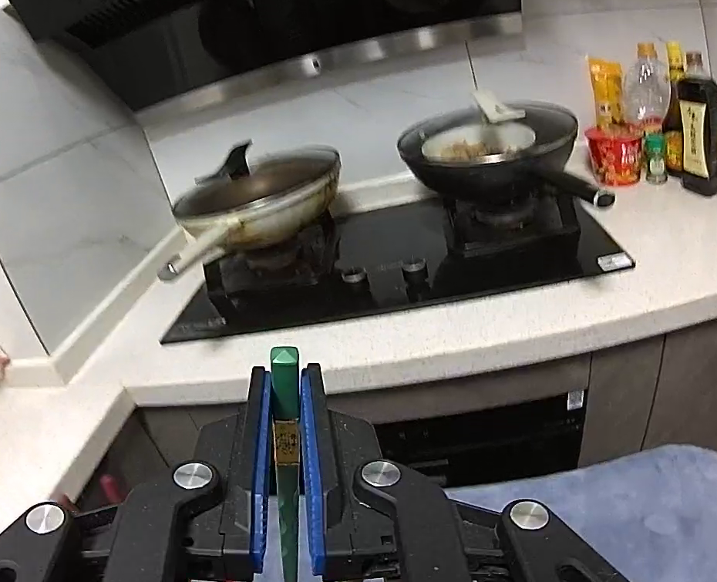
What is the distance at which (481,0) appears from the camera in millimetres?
782

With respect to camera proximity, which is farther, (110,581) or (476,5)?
(476,5)

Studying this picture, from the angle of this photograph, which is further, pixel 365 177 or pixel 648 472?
pixel 365 177

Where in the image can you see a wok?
(493, 146)

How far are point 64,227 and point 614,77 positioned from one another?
1.181 m

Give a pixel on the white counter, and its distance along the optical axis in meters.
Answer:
(668,279), 0.573 meters

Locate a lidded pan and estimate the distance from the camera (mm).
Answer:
[260,200], 731 mm

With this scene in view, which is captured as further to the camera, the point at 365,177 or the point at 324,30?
the point at 365,177

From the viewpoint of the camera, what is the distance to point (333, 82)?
97.8cm

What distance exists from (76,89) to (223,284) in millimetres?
521

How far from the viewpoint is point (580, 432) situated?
2.164 feet

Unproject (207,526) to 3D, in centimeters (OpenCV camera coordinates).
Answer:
(-2.4, 4.0, 7.0)

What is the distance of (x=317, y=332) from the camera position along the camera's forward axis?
26.85 inches

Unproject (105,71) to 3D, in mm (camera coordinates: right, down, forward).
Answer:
(-527, -469, 833)

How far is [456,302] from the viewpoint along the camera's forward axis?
66.7cm

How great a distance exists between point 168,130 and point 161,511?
115.1 centimetres

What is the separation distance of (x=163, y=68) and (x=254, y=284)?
504 mm

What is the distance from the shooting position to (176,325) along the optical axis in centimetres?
78.0

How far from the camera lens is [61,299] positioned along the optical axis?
71.7 centimetres

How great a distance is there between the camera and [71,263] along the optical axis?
752 millimetres

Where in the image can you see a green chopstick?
(287, 525)
